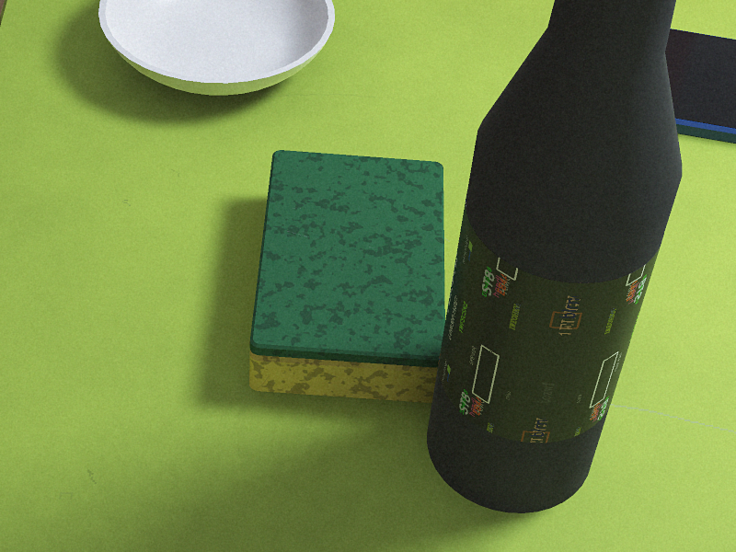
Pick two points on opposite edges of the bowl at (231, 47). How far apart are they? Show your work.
True size ≈ 9.1 cm
Edge pixels: (114, 47), (321, 47)
Size in the image = 321 − 114 = 207 px
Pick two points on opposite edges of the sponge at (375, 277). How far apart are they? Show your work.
True size ≈ 6.9 cm
Edge pixels: (259, 269), (443, 283)
Size in the image = √((443 − 259)² + (283 − 269)²) = 185 px
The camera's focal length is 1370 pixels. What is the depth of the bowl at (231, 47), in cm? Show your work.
Distance from the camera = focal length × true size / size in the image = 1370 × 9.1 / 207 = 60.2 cm
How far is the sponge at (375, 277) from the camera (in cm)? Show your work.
Distance from the camera = focal length × true size / size in the image = 1370 × 6.9 / 185 = 51.1 cm
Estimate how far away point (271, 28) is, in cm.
65.2
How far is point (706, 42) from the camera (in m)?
0.663
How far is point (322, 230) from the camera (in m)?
0.526
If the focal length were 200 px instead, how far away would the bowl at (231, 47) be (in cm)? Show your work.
Distance from the camera = focal length × true size / size in the image = 200 × 9.1 / 207 = 8.8 cm
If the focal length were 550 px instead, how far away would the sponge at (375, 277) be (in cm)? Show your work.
Distance from the camera = focal length × true size / size in the image = 550 × 6.9 / 185 = 20.5 cm
